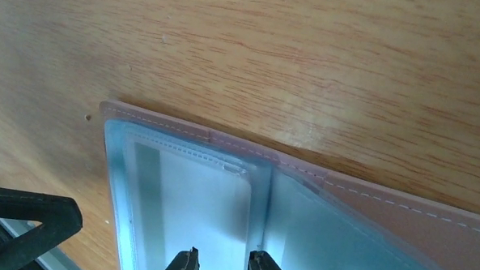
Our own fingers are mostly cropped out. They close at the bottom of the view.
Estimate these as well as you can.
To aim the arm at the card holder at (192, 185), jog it 11 mm left and 15 mm up.
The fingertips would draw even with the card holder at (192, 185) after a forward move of 23 mm.
